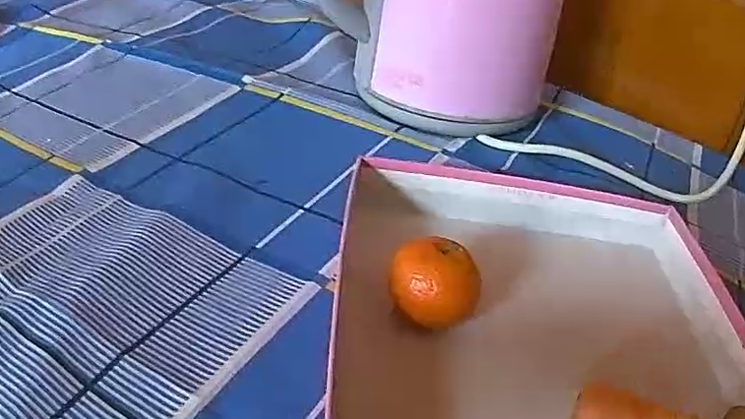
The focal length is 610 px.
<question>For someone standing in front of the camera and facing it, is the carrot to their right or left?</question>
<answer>Left.</answer>
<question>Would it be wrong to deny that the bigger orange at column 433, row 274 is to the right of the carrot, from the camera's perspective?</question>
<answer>No.</answer>
